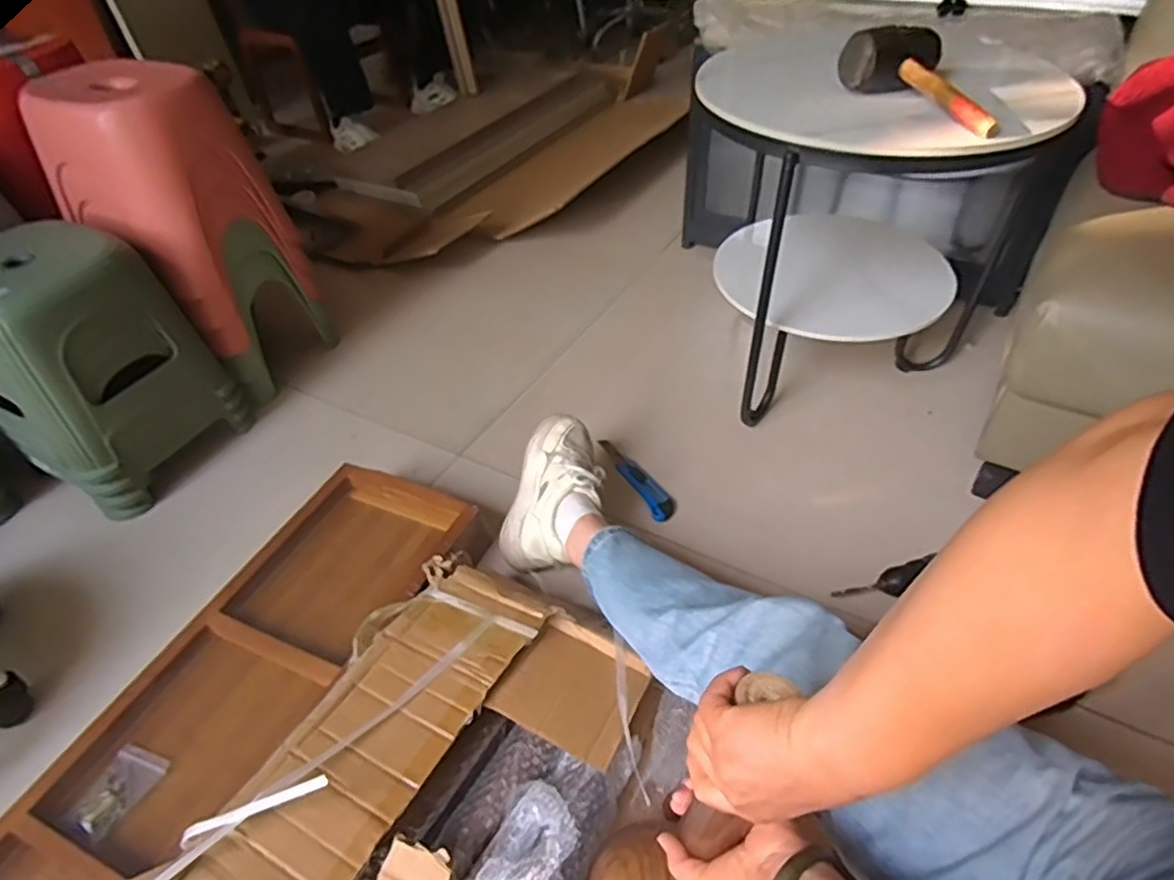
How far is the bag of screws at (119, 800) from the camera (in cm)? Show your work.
Edge pixels: (153, 752), (77, 841)
True span ≈ 12.6 cm
Span in pixels = √((153 - 77)² + (841 - 752)²) = 117 px
Focal length ≈ 680 px
Distance from the camera = focal length × true span / span in pixels = 680 × 12.6 / 117 = 73.2 cm
